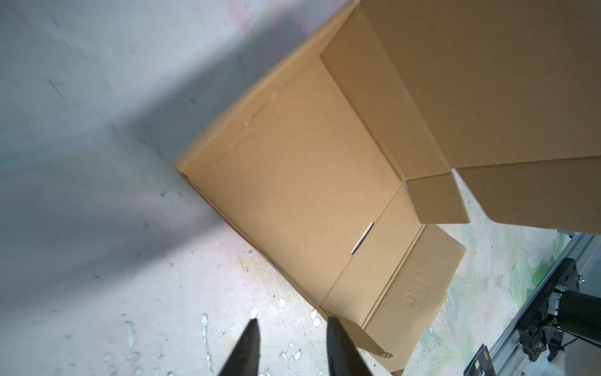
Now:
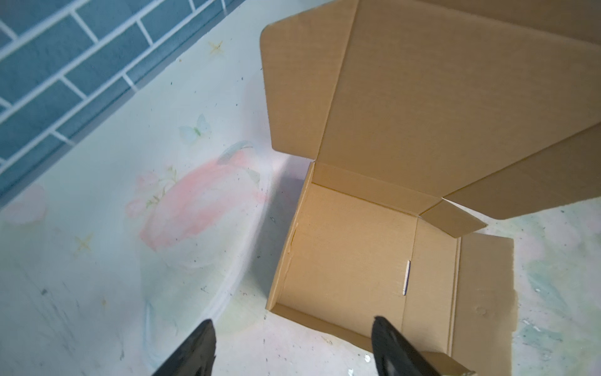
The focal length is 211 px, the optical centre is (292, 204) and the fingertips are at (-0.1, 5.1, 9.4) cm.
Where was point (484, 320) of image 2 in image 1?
[409, 308]
